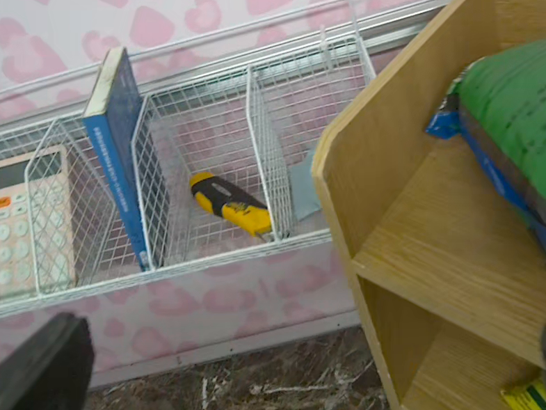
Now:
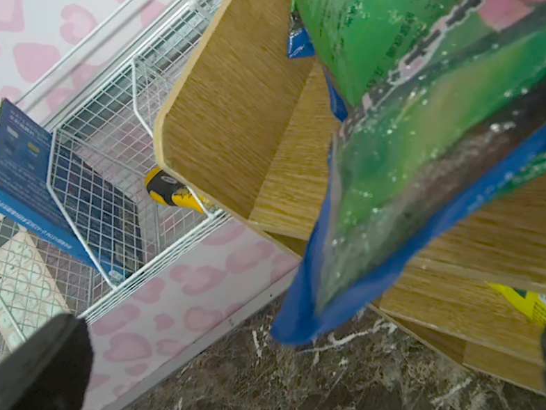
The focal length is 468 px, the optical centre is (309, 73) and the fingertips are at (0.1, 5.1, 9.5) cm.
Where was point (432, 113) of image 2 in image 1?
out of view
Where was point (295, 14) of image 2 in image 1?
[453, 97]
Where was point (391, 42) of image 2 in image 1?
out of view
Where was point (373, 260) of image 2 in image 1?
out of view
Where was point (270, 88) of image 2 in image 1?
[403, 151]
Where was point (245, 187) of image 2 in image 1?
[361, 229]
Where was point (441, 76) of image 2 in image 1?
out of view
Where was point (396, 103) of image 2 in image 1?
out of view
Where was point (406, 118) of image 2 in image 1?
out of view
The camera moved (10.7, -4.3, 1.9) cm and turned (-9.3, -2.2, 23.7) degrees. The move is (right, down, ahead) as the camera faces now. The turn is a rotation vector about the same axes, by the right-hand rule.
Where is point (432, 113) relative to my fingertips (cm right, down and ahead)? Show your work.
Match in image 1: out of view, so can't triangulate
Estimated depth ~ 11.4 cm
Right of the camera = (x - centre x) * depth / focal length = (432 - 309) * 11.4 / 468 = 3.0 cm
Down from the camera = (y - centre y) * depth / focal length = (113 - 73) * 11.4 / 468 = 1.0 cm
From the fingertips = (right, down, depth) - fingertips = (3.0, 1.0, 11.4) - (0.1, 5.1, 9.5) = (2.9, -4.1, 1.9) cm
Would the fingertips close on that exact spot? no
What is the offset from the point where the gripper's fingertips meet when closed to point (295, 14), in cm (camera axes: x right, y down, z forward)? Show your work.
Match in image 1: (453, 97)
Lens distortion: small
Corrected for the turn = (453, 97) rotated by (9.3, 2.2, -23.7) degrees = (456, -43)
Parallax in x = 456 - 295 = 161 px
Pixels from centre = 456 - 309 = 147 px
Depth = (focal length * move right - pixels from centre * move ahead) / parallax = (468 * 10.7 - 147 * 1.9) / 161 = (5007.6 - 279.3) / 161 = 4728.3 / 161 = 29.4 cm
Right of the camera ~ -0.9 cm
Down from the camera ~ -3.5 cm
From the fingertips = (right, down, depth) - fingertips = (-0.9, -3.5, 29.4) - (0.1, 5.1, 9.5) = (-1.0, -8.6, 19.9) cm
Would the fingertips close on that exact spot? no
